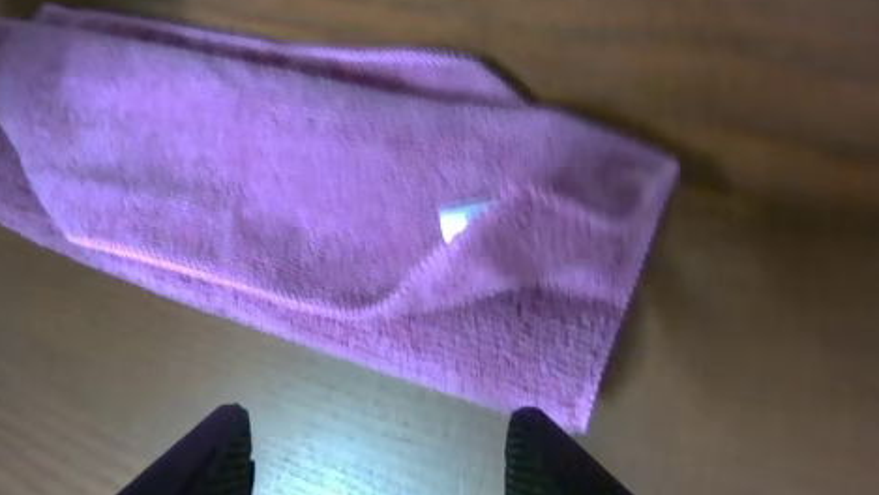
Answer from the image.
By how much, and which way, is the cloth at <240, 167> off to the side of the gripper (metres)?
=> The horizontal offset in the image from the tool tip to the cloth at <240, 167> is 0.05 m to the left.
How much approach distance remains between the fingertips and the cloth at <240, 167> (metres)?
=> The forward distance from the fingertips along the gripper's axis to the cloth at <240, 167> is 0.15 m.
